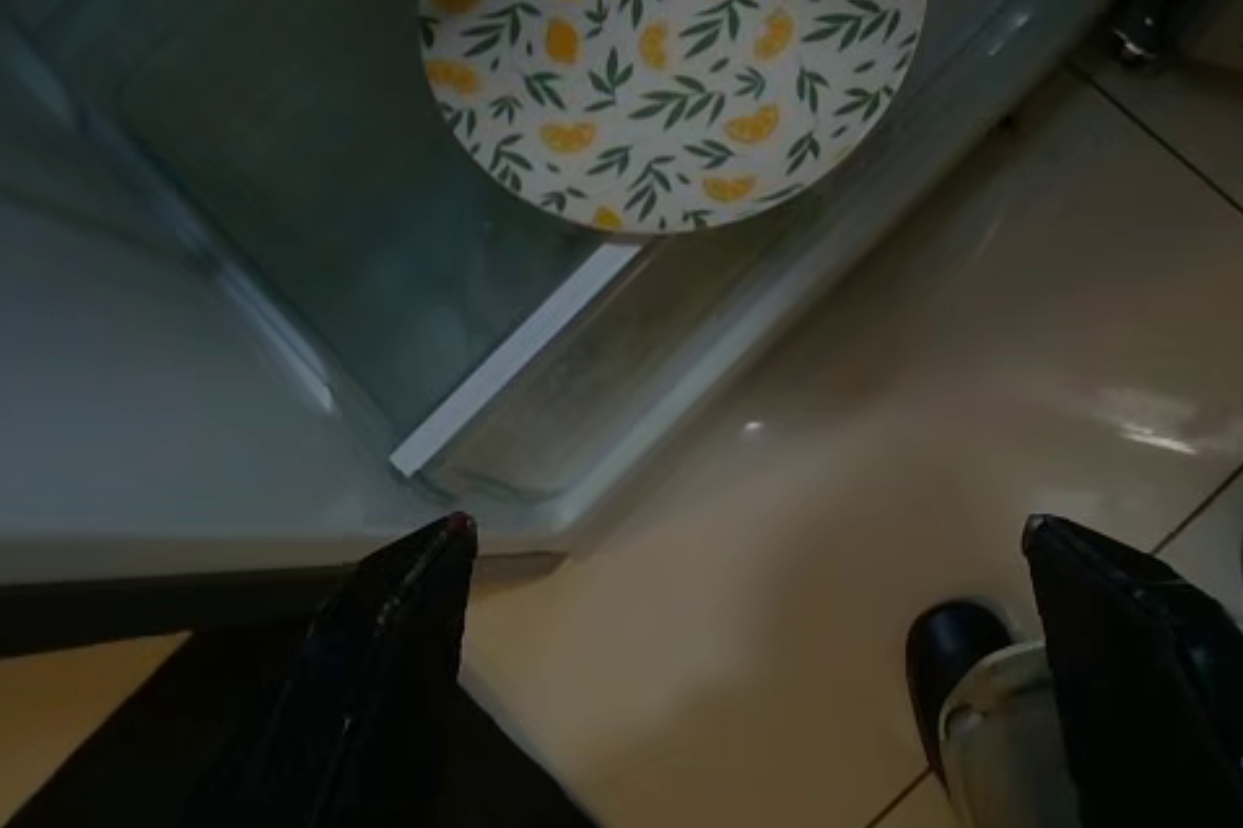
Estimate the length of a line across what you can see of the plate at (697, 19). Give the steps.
Actual size ≈ 13.2 cm
Edges: (421, 19), (922, 19)
Size in pixels = 922 - 421 = 501 px
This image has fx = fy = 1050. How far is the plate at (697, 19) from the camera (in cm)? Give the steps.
Depth = focal length · actual size / size in pixels = 1050 · 13.2 / 501 = 27.7 cm
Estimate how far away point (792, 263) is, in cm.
45.4
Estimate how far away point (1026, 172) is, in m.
0.547
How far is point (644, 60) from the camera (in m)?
0.276
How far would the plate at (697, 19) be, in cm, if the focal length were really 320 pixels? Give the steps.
Depth = focal length · actual size / size in pixels = 320 · 13.2 / 501 = 8.4 cm
